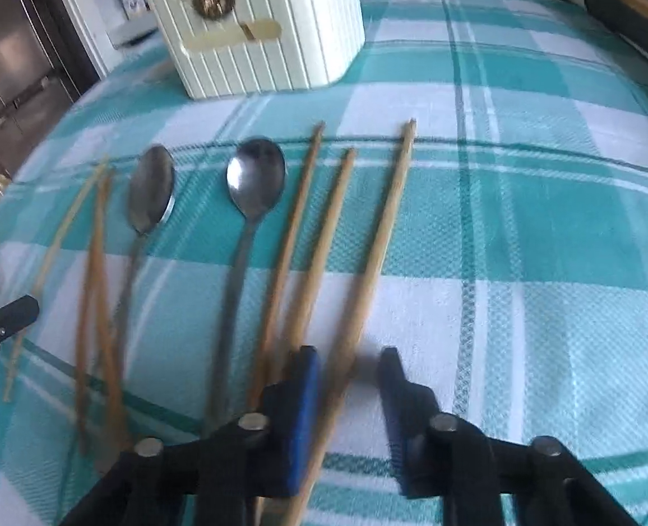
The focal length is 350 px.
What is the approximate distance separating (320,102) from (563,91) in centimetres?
19.9

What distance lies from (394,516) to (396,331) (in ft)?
0.236

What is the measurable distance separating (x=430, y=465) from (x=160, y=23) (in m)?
0.337

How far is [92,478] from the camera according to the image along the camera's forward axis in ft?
0.372

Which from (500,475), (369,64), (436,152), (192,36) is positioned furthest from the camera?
(369,64)

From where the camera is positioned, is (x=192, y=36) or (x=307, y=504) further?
(x=192, y=36)

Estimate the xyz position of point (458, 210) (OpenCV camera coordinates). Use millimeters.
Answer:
(65, -26, 158)

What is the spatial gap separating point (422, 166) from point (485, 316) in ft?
0.304

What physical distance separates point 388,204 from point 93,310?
0.586 feet

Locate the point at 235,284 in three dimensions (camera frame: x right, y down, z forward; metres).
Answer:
(-0.042, 0.010, 0.160)

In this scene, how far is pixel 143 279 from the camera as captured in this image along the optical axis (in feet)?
0.572

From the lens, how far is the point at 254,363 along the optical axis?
5.34 inches

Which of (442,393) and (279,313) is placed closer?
(442,393)

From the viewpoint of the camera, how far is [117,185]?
0.782ft

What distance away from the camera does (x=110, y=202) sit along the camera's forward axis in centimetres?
22.7

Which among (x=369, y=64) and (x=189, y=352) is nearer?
(x=189, y=352)

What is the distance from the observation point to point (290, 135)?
0.720 ft

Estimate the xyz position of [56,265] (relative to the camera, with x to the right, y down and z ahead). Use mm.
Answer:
(-204, 2, 204)

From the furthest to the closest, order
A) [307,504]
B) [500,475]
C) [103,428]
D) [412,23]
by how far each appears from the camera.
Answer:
[412,23], [103,428], [307,504], [500,475]

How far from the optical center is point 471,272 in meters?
0.139

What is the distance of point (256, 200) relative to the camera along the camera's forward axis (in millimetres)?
180

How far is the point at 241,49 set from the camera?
230 millimetres

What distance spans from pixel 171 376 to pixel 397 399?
0.342 ft
